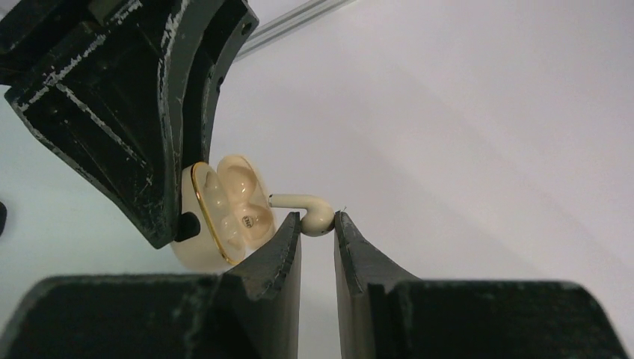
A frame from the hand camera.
closer one (the spot at pixel <599, 90>, the spot at pixel <70, 173>) = the spot at pixel <70, 173>
the spot at pixel <196, 345> z distance from camera = 31 mm
the spot at pixel <306, 36> camera distance = 740 mm
sensor-to-spot at pixel <214, 37> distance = 156 mm
deeper of the spot at pixel <508, 262> and the spot at pixel <158, 148> = the spot at pixel <508, 262>
